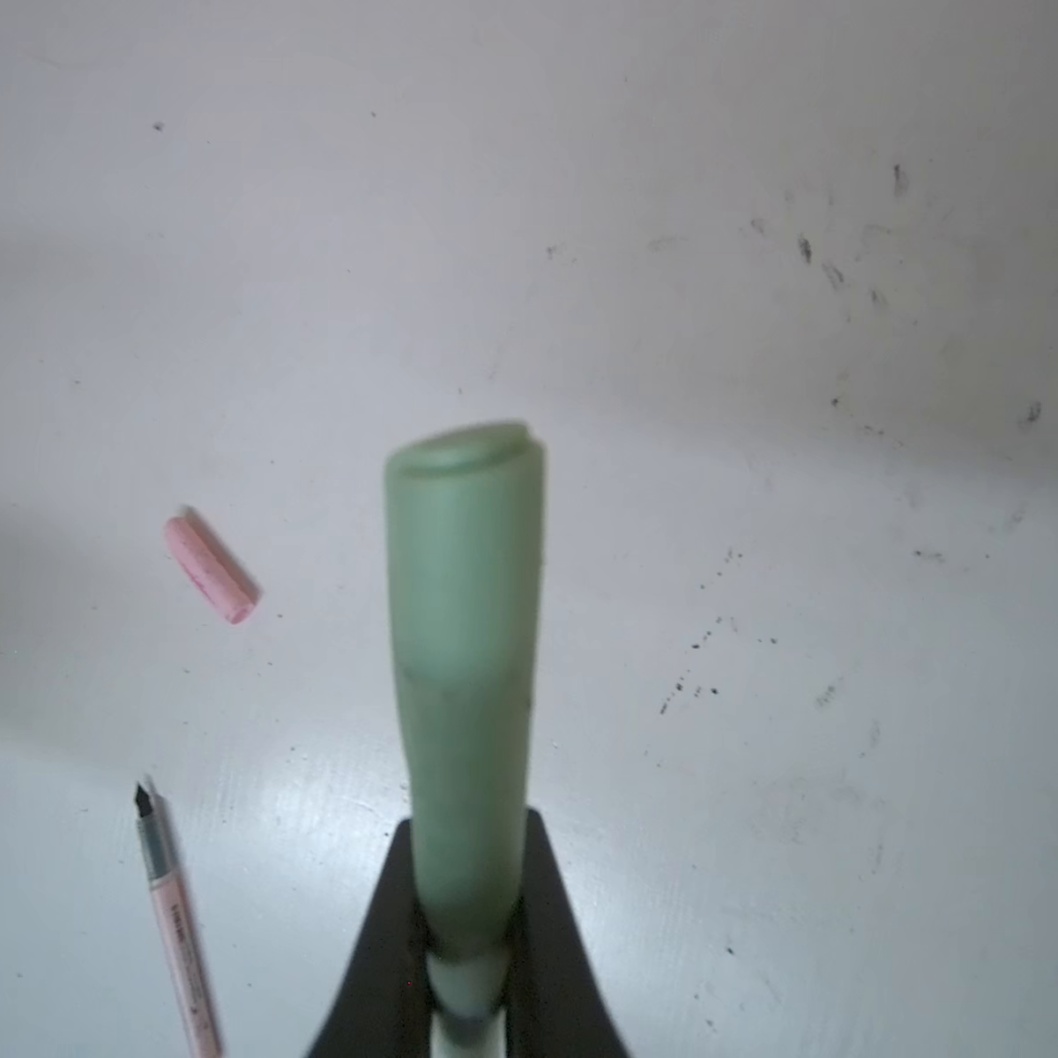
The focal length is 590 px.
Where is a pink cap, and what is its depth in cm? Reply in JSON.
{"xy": [208, 567], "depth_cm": 27.7}
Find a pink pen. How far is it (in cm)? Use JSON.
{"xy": [161, 868], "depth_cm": 28.1}
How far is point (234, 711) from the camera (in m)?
0.281
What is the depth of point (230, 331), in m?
0.293
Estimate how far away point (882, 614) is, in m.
0.210
